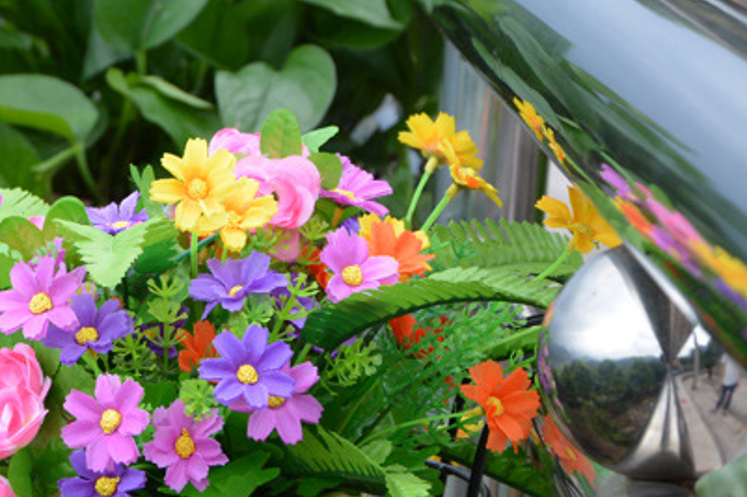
measured depth of the large green leaf seen at column 420, row 298 (cm): 109
camera-to-spot at column 624, row 317 distance (cm): 93
nearer the camera, the spot at column 246, row 356 or the spot at column 680, row 484: spot at column 680, row 484
estimated 3D distance, the spot at column 198, row 248 to the large green leaf seen at column 420, row 298 (cm): 12
camera depth of the spot at column 198, row 248 (cm): 114
